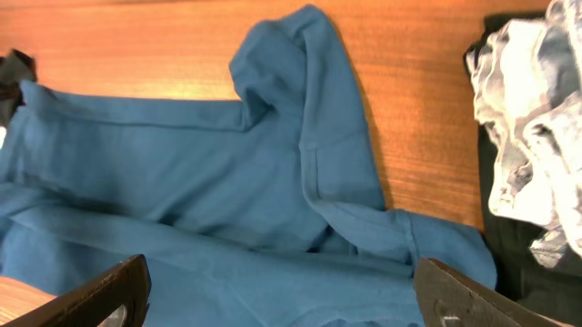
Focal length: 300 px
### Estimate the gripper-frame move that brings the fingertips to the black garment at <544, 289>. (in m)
0.195 metres to the right, 0.109 metres down, 0.093 metres forward

